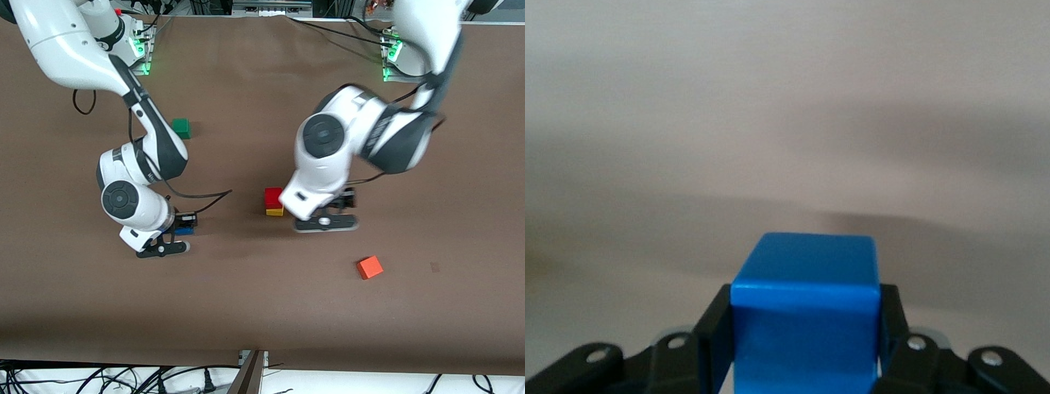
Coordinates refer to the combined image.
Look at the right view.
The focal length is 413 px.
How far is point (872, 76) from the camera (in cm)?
21.5
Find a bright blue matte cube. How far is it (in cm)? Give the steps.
Location: (805, 327)
Edge pixels: (734, 322), (878, 322)
Span in the image = 878 − 734 = 144 px
Actual span ≈ 4.7 cm
Depth = focal length × actual span / span in the image = 413 × 4.7 / 144 = 13.5 cm
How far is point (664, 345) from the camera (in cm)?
11.4
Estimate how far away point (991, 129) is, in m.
0.216
